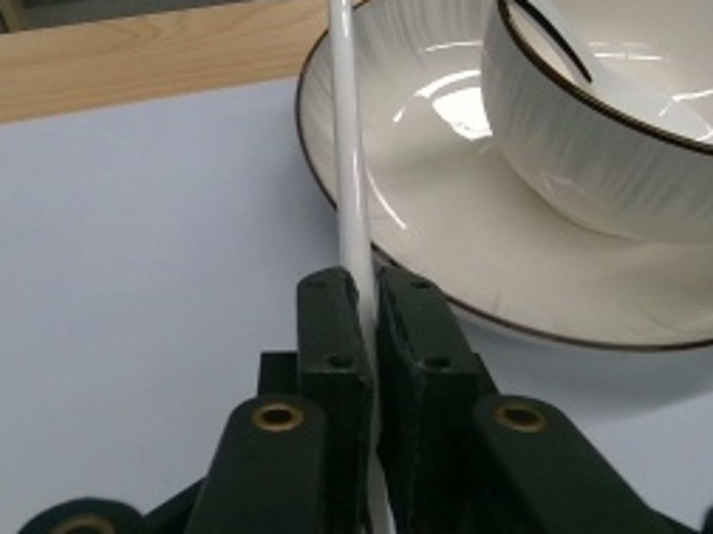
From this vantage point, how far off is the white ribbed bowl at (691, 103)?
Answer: about 21.6 centimetres
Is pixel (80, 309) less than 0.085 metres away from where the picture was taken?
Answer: no
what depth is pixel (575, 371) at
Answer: about 19.3 centimetres
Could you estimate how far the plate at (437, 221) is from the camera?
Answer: about 21.1 centimetres
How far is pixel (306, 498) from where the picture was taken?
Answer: about 5.8 centimetres
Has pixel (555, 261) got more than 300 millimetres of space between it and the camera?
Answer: no
